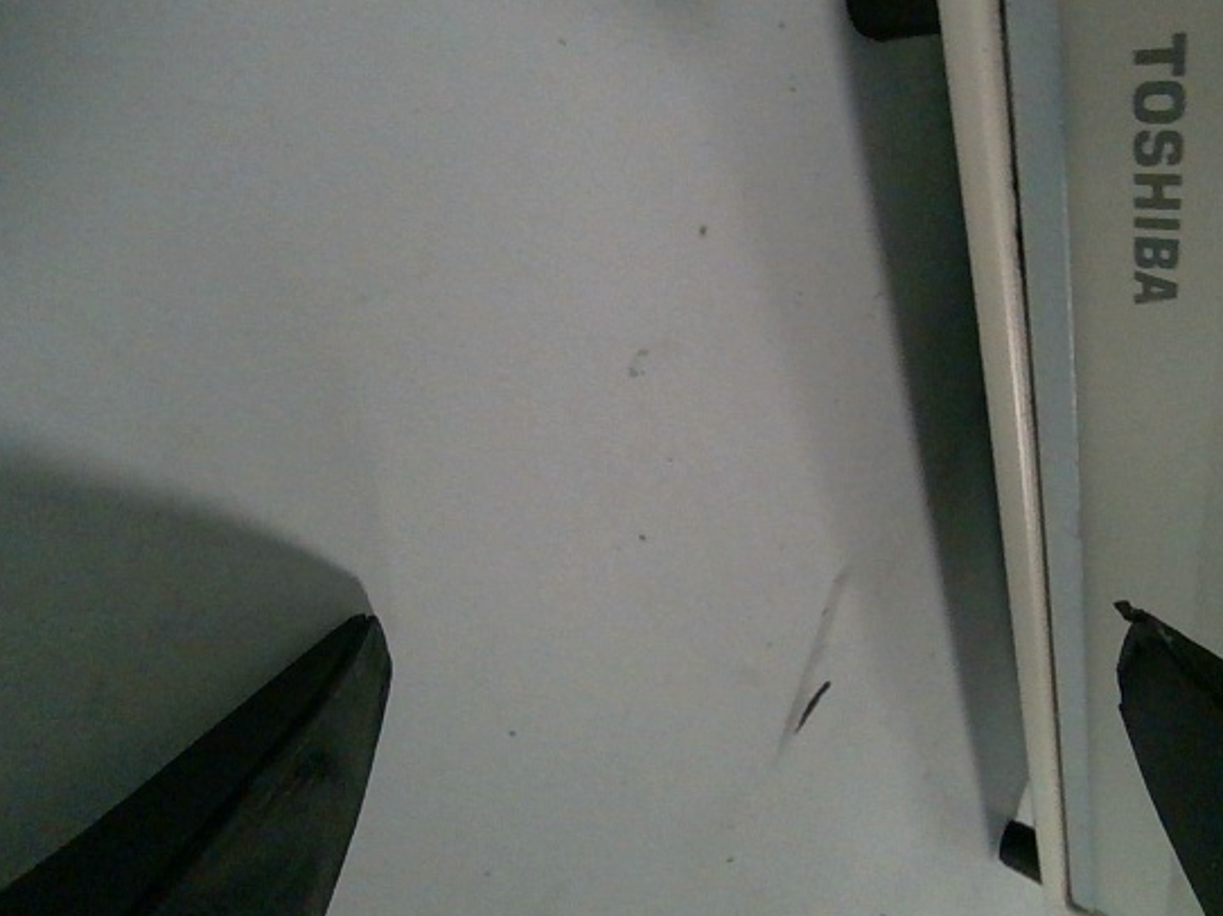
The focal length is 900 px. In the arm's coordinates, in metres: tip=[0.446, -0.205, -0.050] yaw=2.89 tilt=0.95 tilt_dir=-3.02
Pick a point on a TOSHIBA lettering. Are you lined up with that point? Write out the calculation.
TOSHIBA lettering: at (1151, 170)
Going straight down, the gripper lands at: (550, 565)
Gap right in the picture ≈ 0.061 m
Gap up in the picture ≈ 0.053 m
Picture right, in the arm's axes = (cos(yaw), sin(yaw)) = (cos(2.89), sin(2.89)) = (-0.969, 0.249)
Picture up, in the arm's axes = (-sin(yaw), cos(yaw)) = (-0.249, -0.969)
Move = gap right × picture right + gap up × picture up = 0.061 × (-0.969, 0.249) + 0.053 × (-0.249, -0.969) = (-0.072, -0.036) m
Target = tip + move = (0.446, -0.205) + (-0.072, -0.036) = (0.374, -0.241) m
Distance to move = √((-0.072)² + (-0.036)²) = 0.080 m
Lined up (within 0.02 m)? 0.080 ≥ 0.02, so no
